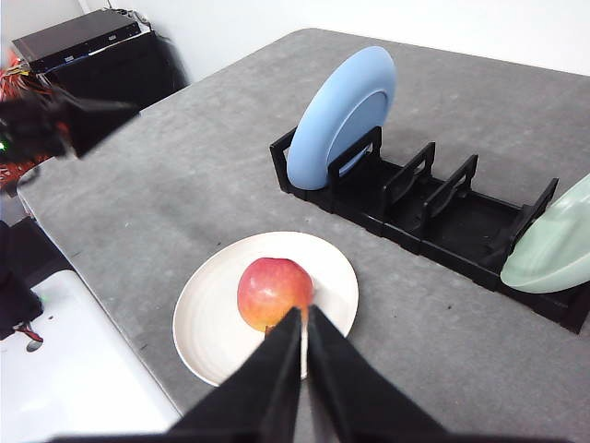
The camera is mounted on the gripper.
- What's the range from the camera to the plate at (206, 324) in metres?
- I'd estimate 0.455 meters.
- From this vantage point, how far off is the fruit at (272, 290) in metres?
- The fruit at (272, 290) sits about 0.397 meters away.
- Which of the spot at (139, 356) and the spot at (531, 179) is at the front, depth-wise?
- Pretty sure it's the spot at (139, 356).
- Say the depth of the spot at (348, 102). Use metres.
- 0.458 meters, roughly.
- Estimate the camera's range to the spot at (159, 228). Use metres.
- I'd say 0.602 meters.
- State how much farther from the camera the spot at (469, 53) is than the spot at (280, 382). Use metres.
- Depth difference is 0.746 meters.
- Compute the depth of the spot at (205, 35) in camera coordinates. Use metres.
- The spot at (205, 35) sits about 1.472 meters away.
